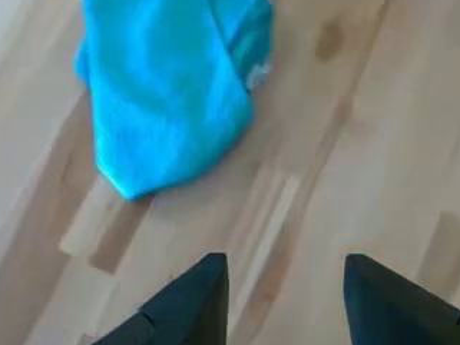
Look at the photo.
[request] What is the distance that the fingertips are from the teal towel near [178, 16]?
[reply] 0.276m
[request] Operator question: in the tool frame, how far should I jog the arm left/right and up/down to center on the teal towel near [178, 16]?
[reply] left: 0.062m, then up: 0.064m
